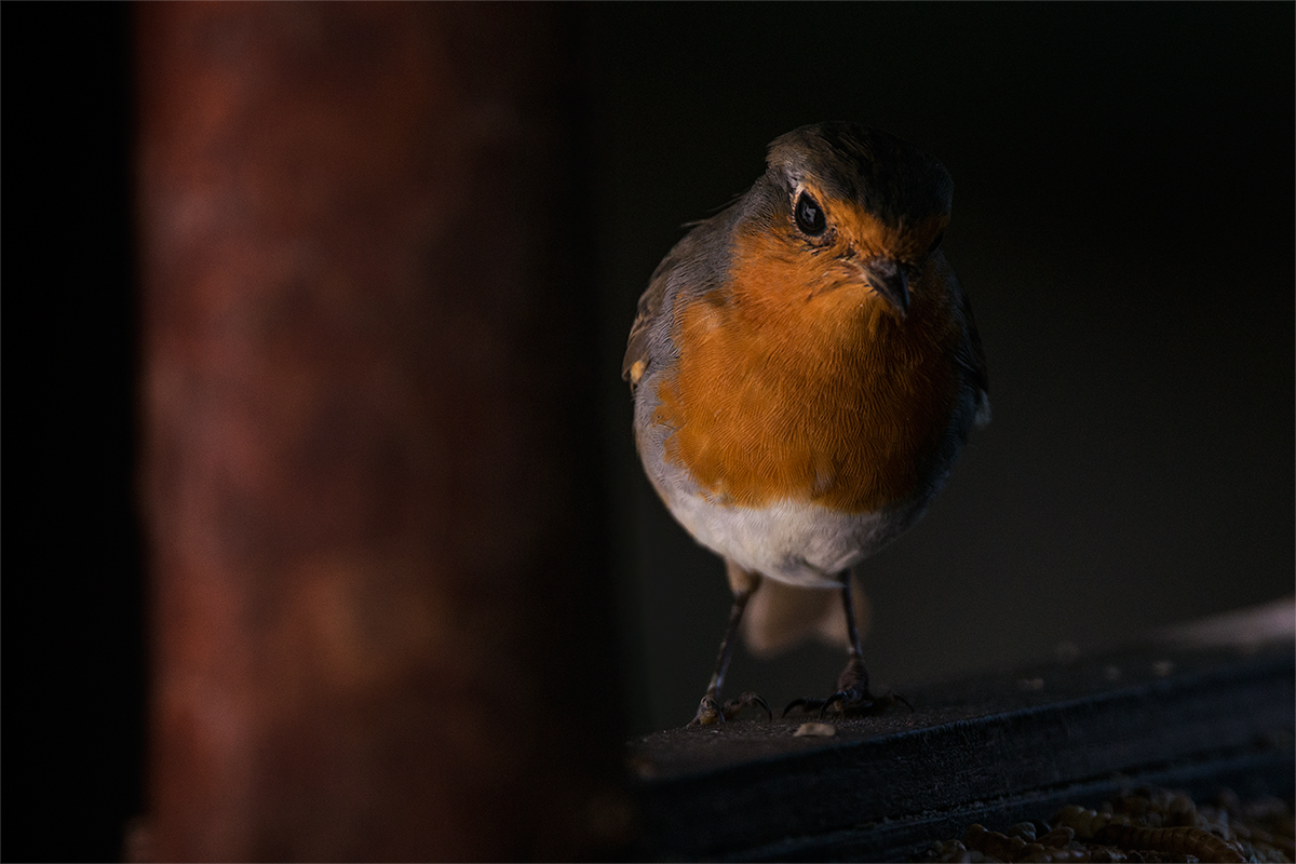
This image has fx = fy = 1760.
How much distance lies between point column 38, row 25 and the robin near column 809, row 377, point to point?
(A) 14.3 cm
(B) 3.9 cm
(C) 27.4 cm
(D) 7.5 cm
A
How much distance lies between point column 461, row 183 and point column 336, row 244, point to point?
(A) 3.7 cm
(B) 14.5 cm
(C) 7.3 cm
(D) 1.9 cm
D
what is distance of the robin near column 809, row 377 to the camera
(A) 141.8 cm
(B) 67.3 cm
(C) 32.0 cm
C
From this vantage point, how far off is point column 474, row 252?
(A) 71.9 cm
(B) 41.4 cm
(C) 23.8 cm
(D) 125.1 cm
C
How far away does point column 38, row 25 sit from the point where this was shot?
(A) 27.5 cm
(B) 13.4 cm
A
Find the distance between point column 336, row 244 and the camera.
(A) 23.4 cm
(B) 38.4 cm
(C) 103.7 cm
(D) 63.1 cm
A
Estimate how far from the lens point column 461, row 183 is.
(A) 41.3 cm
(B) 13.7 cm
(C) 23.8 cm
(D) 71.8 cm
C
